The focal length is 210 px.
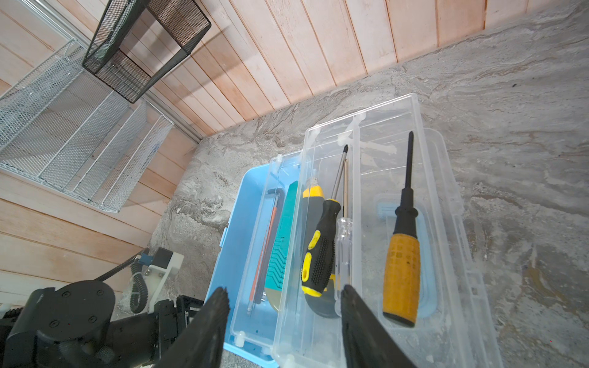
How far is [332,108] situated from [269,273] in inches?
14.55

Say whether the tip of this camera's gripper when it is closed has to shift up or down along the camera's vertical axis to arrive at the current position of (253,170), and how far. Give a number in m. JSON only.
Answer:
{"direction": "up", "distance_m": 0.068}

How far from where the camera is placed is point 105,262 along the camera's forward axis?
0.65 metres

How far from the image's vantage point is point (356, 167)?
0.715 ft

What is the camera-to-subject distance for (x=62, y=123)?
59.5cm

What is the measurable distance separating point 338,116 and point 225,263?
14.08 inches

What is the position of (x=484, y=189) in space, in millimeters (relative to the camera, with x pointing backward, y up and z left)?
(-242, -10, -242)

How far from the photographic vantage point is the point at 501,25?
0.34m

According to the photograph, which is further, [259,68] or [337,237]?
[259,68]

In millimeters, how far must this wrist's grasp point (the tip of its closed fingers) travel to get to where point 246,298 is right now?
296

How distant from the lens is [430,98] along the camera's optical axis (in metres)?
0.34

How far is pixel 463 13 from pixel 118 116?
0.91 metres

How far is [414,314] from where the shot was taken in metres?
0.13

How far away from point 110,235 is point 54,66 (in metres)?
0.47

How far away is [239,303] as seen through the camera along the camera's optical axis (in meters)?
0.35

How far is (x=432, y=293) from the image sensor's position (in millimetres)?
221

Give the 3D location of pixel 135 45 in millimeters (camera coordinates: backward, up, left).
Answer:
(-624, 384, 439)

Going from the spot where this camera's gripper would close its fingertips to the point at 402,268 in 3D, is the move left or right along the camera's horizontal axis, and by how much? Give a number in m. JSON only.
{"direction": "right", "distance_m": 0.086}

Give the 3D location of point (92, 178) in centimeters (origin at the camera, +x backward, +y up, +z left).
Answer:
(-60.4, 0.3, 54.9)

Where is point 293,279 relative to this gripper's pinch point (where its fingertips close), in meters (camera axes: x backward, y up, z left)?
(-0.102, -0.039, -0.014)

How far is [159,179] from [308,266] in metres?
0.79

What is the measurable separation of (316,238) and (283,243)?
0.08 meters

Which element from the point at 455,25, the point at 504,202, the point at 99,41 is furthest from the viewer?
the point at 99,41

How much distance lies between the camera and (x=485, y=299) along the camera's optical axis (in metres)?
0.20

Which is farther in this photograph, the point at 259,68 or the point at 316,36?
the point at 259,68

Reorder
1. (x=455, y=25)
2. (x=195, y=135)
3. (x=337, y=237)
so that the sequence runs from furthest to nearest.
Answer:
(x=195, y=135)
(x=455, y=25)
(x=337, y=237)

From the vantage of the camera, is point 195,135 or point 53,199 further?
point 195,135
